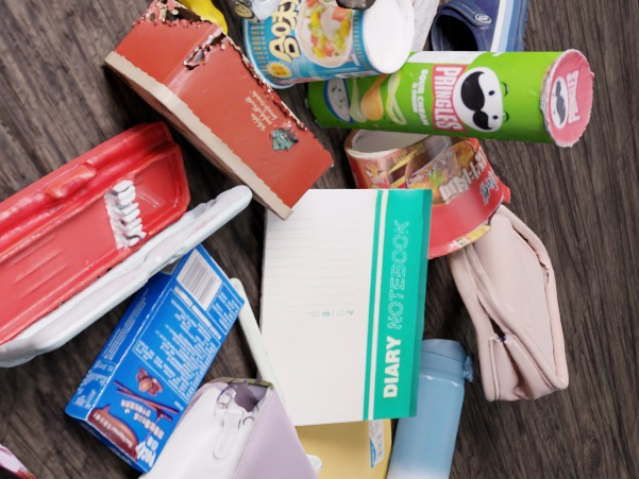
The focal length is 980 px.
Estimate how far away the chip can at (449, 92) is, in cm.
78.8
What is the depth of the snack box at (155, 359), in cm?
72.2
